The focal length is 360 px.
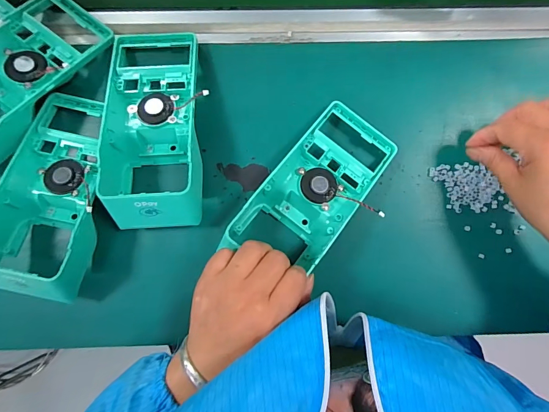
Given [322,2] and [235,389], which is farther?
[322,2]

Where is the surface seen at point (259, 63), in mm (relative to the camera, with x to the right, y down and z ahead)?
(-14, -147, 366)

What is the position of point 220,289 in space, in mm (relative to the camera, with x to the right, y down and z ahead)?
(-40, 63, 275)

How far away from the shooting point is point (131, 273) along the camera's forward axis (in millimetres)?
365

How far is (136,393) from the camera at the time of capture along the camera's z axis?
288 millimetres

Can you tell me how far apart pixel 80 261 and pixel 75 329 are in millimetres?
73

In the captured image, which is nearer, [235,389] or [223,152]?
[235,389]

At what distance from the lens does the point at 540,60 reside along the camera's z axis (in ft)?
1.143

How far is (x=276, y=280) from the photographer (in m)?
0.278

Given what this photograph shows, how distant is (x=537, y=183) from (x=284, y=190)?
207 mm

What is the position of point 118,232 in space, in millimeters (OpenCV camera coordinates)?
(-152, 26, 364)

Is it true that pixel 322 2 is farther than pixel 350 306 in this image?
Yes

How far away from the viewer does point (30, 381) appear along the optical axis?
1.117 meters

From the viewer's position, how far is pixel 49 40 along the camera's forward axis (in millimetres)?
356

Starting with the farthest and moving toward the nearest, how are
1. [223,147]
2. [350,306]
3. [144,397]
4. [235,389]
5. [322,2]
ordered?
[322,2]
[223,147]
[350,306]
[144,397]
[235,389]

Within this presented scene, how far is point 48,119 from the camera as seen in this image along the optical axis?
14.28 inches

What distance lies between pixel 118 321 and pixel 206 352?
133 mm

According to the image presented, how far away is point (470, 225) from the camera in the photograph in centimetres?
34.4

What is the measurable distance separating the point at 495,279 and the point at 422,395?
0.600ft

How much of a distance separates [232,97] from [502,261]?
1.039 ft

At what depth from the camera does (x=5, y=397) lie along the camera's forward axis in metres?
1.089

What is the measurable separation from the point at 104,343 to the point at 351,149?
12.18 inches

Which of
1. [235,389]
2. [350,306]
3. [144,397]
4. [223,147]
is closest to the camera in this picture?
[235,389]
